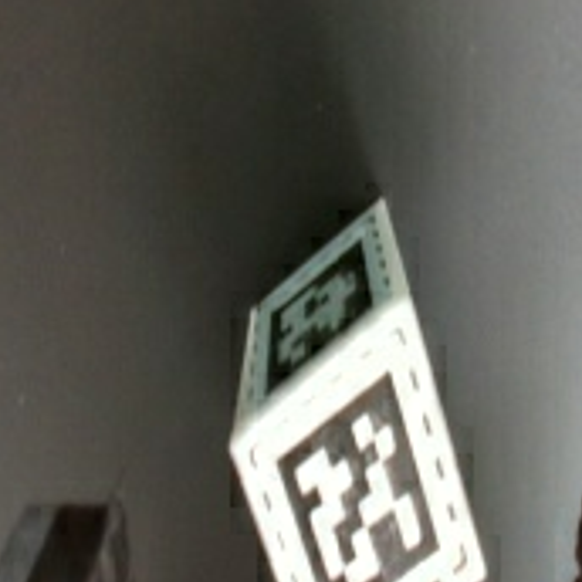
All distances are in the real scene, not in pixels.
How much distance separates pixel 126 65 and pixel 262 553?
0.214ft

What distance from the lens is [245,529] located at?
0.396ft

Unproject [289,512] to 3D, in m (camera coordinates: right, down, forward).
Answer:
(0.000, 0.020, 0.085)

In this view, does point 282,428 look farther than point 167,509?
No

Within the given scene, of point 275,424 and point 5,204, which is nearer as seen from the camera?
point 275,424

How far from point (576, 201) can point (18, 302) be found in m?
0.112

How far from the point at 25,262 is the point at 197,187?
36mm

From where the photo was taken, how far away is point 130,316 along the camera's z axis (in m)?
0.111

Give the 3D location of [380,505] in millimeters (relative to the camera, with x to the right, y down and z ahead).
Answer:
(14, 19, 85)

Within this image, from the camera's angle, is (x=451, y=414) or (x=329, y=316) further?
(x=451, y=414)

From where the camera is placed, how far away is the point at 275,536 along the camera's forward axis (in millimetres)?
86

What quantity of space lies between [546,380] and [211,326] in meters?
0.071

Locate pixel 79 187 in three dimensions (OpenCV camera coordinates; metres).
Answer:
(-0.041, -0.011, 0.106)

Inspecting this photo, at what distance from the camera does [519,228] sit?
10.5cm

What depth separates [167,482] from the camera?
11.9 centimetres

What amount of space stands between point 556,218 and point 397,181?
3.2 centimetres

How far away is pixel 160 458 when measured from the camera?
0.118 m

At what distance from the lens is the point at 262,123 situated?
10.3 cm

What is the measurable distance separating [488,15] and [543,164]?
20 mm

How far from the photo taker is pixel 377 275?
0.088 meters

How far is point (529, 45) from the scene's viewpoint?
0.098 m
